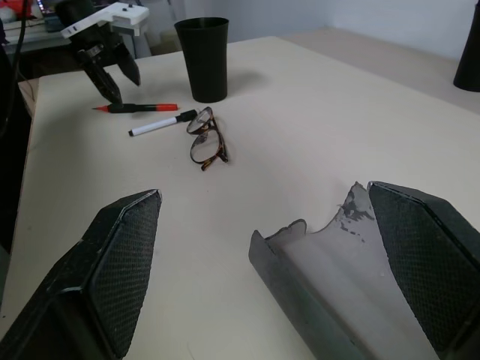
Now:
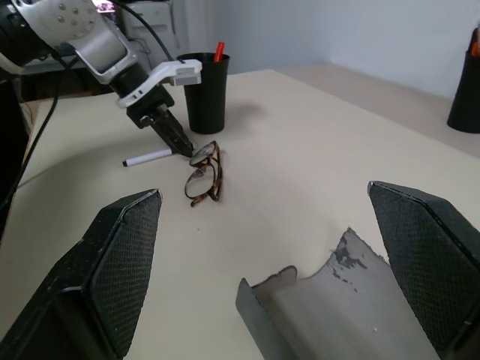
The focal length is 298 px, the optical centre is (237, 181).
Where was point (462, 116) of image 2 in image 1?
[469, 76]
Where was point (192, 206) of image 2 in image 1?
[202, 169]
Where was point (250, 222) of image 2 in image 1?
[258, 183]
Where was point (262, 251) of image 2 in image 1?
[271, 209]
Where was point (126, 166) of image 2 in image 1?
[132, 135]
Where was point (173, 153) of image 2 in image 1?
[178, 121]
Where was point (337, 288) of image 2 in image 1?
[345, 240]
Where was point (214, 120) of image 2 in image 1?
[217, 88]
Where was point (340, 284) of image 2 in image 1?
[348, 236]
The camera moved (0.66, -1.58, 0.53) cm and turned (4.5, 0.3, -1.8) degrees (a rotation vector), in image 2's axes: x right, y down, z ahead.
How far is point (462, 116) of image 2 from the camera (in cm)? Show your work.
Same point in image 1: (469, 76)
Lens distortion: small
Corrected for the turn = (469, 76) rotated by (-4.5, -0.3, 1.8) degrees = (464, 109)
Shift in y = 109 - 116 = -7 px, too small to triangulate
Depth ≈ 48.3 cm
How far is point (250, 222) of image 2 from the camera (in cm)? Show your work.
Same point in image 1: (258, 183)
Lens distortion: small
Corrected for the turn = (258, 183) rotated by (-4.5, -0.3, 1.8) degrees = (256, 207)
Shift in y = 207 - 222 = -15 px
Pixels from centre = 207 - 181 = 26 px
Depth = (focal length · move down - pixels from centre · move ahead) / shift = (298 · (-1.58) - 26 · 0.53) / (-15) = (-470.84 - 13.78) / (-15) = -484.62 / (-15) = 32.3 cm
